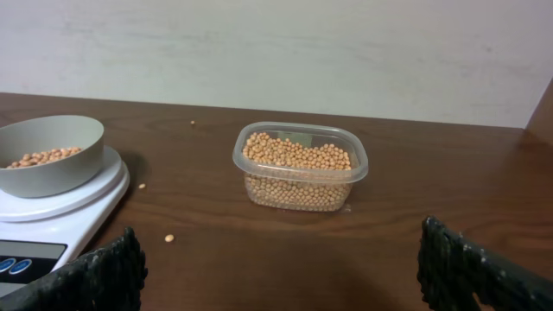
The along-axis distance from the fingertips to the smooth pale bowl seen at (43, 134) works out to 9.6 inches.
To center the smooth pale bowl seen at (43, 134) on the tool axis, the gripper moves 11.1 inches left and 1.9 inches down.
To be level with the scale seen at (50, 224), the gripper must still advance 5.9 inches.
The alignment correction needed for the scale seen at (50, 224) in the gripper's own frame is 8.9 inches left and 4.3 inches down.
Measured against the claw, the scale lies left.
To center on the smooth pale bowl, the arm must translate left.
